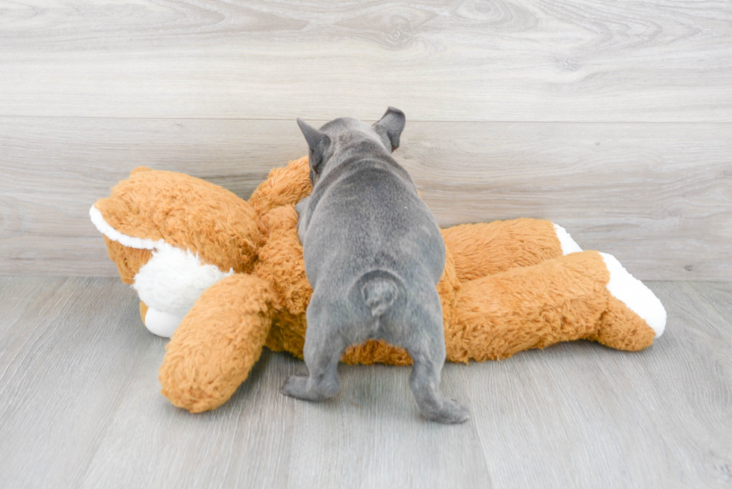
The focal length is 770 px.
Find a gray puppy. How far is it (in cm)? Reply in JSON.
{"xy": [370, 261], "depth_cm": 76.0}
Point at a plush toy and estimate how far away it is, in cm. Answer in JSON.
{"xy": [269, 292], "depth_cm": 87.4}
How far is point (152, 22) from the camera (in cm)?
96.7
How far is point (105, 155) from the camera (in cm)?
102.8
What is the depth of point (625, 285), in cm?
91.7
